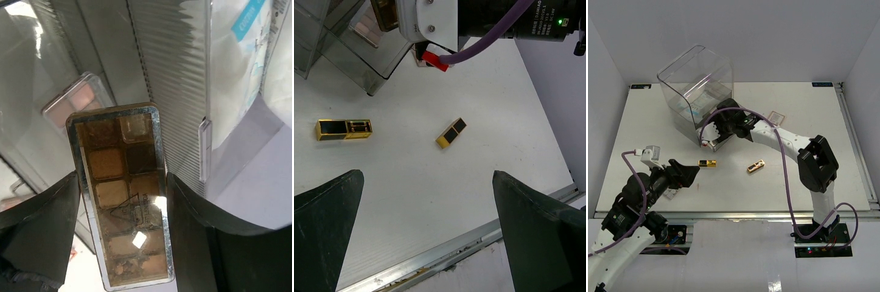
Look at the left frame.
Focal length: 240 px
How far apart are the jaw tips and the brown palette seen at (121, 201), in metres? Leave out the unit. 0.016
